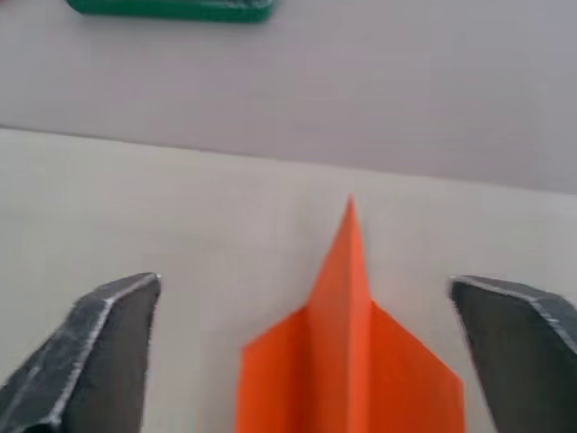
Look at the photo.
### depth of the surface at (499, 330)
About 8.5cm.

### How far is the surface at (555, 302) from where the picture was taken?
About 7.6cm.

### Which one's further back, the surface at (71, 342) or the surface at (155, 285)?
The surface at (155, 285).

